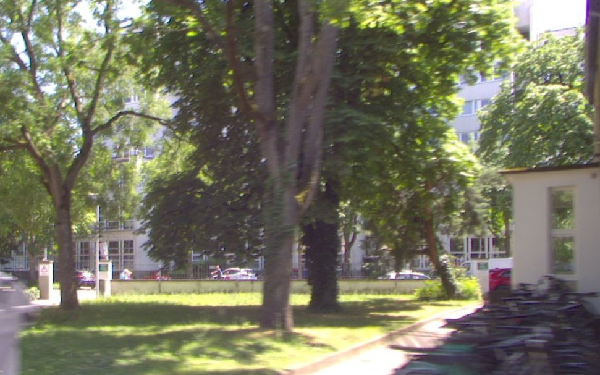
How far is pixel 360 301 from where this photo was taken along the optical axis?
79.3 ft

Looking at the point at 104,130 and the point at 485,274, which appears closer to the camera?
the point at 104,130

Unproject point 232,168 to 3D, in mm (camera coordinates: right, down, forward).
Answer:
(-2159, -593, 19145)

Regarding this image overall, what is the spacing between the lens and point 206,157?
21.4m

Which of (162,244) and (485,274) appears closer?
(162,244)

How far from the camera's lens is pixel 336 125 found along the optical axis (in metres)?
15.4

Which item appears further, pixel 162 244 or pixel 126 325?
pixel 162 244

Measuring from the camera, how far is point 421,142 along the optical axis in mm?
23052

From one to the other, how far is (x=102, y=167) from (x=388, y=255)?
11.7 m

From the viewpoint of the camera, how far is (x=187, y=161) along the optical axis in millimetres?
20462

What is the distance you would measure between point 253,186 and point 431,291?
1134 centimetres

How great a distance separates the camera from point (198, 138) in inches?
806

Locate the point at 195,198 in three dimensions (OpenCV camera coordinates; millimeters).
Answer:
(-3644, 331, 20927)

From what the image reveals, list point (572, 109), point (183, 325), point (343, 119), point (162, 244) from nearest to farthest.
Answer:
point (183, 325)
point (343, 119)
point (162, 244)
point (572, 109)

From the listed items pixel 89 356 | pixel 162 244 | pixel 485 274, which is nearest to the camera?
pixel 89 356

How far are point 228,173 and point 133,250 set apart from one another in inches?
1527

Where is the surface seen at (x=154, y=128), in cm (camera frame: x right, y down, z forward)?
(-538, -210, 2225)

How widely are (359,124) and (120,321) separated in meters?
7.22

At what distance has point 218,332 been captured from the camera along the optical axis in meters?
10.6

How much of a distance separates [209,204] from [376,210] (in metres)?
7.41

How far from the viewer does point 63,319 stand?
14.3m

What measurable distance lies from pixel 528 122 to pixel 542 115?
18.6 ft

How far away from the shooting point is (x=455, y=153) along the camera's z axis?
20695 millimetres
